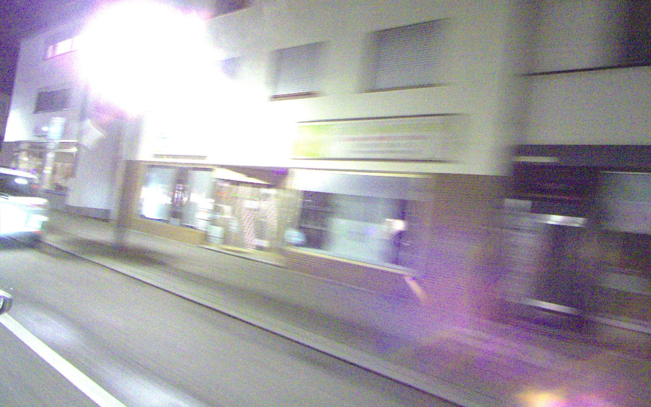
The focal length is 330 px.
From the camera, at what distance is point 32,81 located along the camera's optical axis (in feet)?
60.4

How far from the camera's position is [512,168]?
6.00 m

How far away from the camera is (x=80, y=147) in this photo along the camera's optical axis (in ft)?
48.6

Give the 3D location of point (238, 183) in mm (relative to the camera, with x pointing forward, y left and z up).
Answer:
(10103, 2660, 843)

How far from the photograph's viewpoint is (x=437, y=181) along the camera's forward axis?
6.68 metres

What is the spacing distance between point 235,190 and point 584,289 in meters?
8.99

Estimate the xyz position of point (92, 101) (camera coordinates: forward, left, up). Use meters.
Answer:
(15.03, 10.52, 4.81)

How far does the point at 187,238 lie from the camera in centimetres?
1039

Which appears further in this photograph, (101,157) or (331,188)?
(101,157)

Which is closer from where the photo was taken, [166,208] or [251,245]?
[251,245]

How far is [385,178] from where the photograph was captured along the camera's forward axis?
7304 mm

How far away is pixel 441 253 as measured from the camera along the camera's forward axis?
6515 mm

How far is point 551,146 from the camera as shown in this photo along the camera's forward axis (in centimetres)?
574

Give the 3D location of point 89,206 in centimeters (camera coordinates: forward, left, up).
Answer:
(1533, 1089, 27)

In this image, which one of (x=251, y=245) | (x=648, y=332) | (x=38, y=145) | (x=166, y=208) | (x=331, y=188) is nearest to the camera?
(x=648, y=332)

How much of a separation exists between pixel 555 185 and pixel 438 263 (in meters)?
2.71

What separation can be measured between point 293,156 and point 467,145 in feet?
13.6

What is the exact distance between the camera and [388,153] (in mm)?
7252

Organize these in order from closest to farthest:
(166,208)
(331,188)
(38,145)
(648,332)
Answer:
(648,332)
(331,188)
(166,208)
(38,145)

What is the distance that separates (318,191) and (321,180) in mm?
258

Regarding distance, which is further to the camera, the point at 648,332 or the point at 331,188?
the point at 331,188

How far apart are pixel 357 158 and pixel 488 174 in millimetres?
2736

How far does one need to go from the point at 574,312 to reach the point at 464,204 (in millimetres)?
3617
